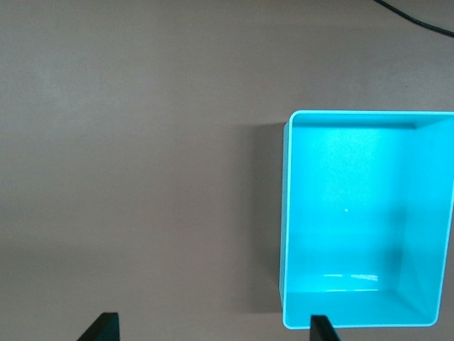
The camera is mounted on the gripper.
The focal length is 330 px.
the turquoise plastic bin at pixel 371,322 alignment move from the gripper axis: 21.7 cm to the right and 16.1 cm down
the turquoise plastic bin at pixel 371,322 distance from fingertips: 41.6 cm
